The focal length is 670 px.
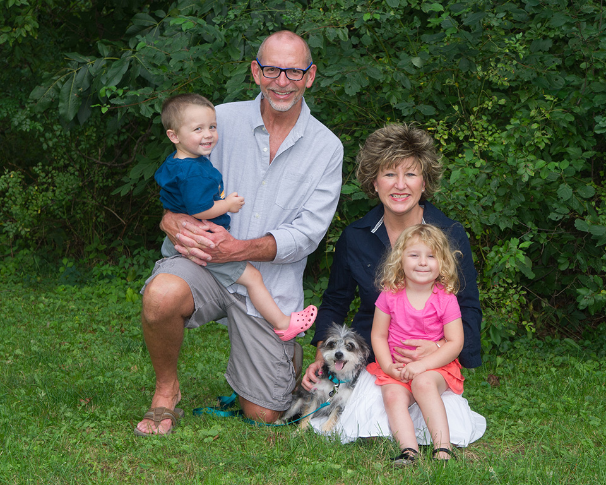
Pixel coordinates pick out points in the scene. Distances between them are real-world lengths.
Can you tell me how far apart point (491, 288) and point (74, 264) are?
502 cm

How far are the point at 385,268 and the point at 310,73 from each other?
47.4 inches

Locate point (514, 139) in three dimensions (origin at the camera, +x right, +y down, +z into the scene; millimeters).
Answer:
(1491, -722, 4684)

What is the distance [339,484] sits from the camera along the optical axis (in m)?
2.90

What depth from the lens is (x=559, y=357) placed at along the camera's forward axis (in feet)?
16.9

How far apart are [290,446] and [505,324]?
2.32 metres

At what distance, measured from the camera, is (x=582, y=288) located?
4723mm

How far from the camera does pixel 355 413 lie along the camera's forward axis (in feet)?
11.0

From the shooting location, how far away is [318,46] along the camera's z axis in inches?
169

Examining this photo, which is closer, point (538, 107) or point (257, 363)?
point (257, 363)

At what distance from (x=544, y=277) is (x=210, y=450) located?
11.9 feet

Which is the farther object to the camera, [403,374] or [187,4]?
[187,4]

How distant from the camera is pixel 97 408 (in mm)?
3680

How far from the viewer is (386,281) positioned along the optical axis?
3.34m

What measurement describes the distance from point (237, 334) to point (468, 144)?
90.0 inches

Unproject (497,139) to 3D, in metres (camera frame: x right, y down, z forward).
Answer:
(1.37, -0.73, 4.71)

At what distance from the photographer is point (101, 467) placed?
9.92 ft

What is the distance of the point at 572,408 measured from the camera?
3996 millimetres

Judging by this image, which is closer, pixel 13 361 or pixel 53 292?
pixel 13 361

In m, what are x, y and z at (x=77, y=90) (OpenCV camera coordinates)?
(-1.77, -1.20, 5.24)

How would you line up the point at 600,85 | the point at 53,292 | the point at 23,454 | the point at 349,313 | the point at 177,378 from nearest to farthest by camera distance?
the point at 23,454 → the point at 177,378 → the point at 600,85 → the point at 349,313 → the point at 53,292

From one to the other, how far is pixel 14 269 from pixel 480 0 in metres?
5.92

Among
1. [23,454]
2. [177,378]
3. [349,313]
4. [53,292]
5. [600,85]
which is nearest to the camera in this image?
[23,454]
